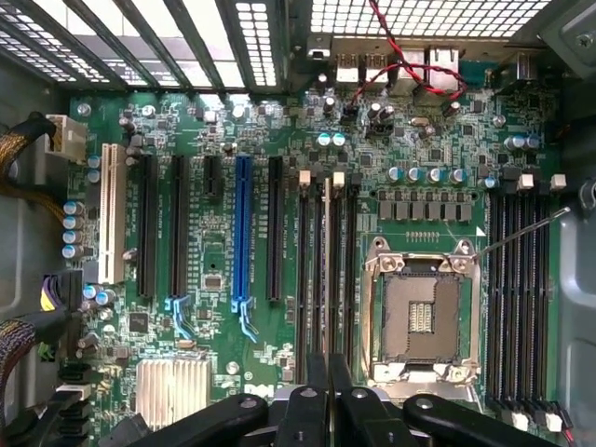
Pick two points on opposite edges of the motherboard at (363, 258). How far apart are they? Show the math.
Actual size ≈ 31.0 cm
Edge pixels: (70, 264), (548, 255)
Size in pixels = sqrt((548 - 70)^2 + (264 - 255)^2) = 478 px
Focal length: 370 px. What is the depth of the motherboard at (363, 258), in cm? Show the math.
Depth = focal length * actual size / size in pixels = 370 * 31.0 / 478 = 24.0 cm
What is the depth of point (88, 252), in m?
0.235
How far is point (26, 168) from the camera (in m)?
0.214
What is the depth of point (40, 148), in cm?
22.2
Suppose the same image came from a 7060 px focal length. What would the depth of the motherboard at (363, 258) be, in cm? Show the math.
Depth = focal length * actual size / size in pixels = 7060 * 31.0 / 478 = 457.9 cm
